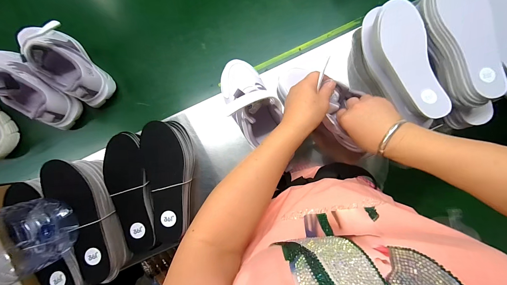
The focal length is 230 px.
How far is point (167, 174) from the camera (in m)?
0.389
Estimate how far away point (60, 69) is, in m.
0.400
